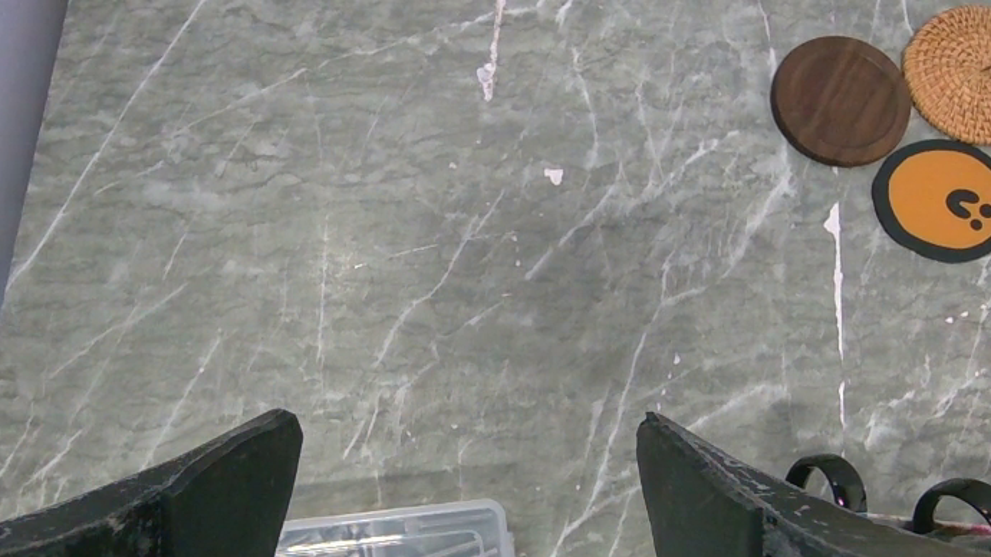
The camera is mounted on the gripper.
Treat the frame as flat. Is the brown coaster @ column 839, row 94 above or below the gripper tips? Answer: above
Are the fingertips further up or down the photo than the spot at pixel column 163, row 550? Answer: up
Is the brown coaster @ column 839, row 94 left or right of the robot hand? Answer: right
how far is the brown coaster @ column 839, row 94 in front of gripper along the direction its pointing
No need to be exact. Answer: about 0.30 m
